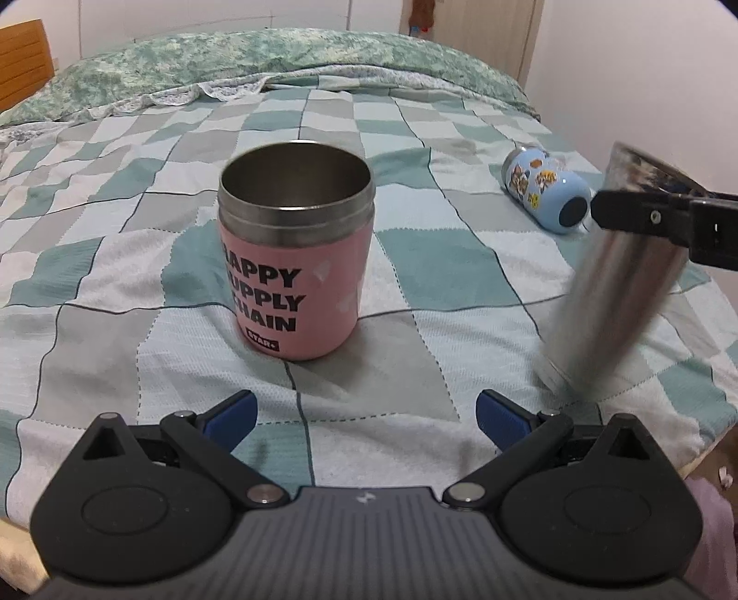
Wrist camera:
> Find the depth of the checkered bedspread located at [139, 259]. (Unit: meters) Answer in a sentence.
The checkered bedspread located at [139, 259] lies at roughly 0.243 meters from the camera.
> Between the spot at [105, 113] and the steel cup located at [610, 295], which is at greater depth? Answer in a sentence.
Given the spot at [105, 113] and the steel cup located at [610, 295], the farther one from the lens is the spot at [105, 113].
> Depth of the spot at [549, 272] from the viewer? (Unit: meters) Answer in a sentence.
From where the picture was taken, the spot at [549, 272] is about 0.300 meters away.
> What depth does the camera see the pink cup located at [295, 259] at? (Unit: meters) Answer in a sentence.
Relative to the camera, the pink cup located at [295, 259] sits at a depth of 0.146 meters.
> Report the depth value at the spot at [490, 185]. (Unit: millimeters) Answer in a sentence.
The spot at [490, 185] lies at roughly 434 millimeters from the camera.
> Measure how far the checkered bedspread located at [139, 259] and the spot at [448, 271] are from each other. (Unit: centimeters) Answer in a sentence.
The real-world distance between the checkered bedspread located at [139, 259] and the spot at [448, 271] is approximately 26.3 centimeters.
